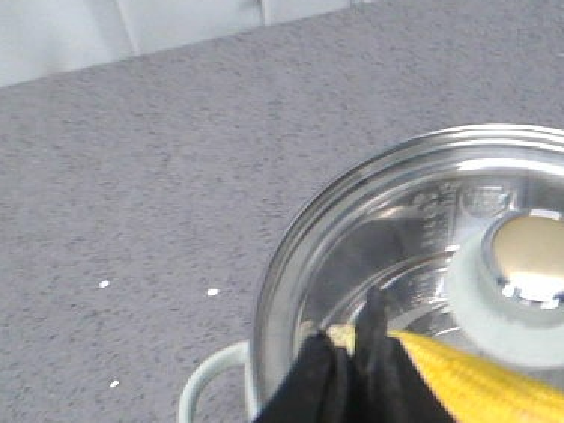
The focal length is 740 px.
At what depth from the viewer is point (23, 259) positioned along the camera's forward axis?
54.7 centimetres

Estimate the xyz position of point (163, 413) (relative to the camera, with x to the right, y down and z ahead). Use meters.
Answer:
(-0.072, 0.123, 0.462)

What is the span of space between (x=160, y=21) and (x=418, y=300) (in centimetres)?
35.2

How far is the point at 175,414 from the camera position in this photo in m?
0.461

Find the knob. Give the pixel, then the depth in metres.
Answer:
(537, 270), 0.271 metres

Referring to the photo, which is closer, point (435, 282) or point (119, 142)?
point (435, 282)

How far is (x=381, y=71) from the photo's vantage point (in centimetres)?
62.7

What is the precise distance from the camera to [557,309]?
0.267 meters

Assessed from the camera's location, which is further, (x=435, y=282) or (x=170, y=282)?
(x=170, y=282)

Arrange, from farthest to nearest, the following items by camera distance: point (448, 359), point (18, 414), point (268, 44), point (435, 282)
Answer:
1. point (268, 44)
2. point (18, 414)
3. point (435, 282)
4. point (448, 359)

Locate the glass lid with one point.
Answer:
(373, 219)

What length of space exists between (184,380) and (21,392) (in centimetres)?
10.1

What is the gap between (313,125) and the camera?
1.956ft

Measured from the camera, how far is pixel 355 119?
0.596 metres

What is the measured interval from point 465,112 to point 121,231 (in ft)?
0.930

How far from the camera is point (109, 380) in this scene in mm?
481

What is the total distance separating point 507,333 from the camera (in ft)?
0.924

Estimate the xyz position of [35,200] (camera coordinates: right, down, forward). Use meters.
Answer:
(-0.183, -0.008, 0.579)

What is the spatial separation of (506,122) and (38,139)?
1.230ft
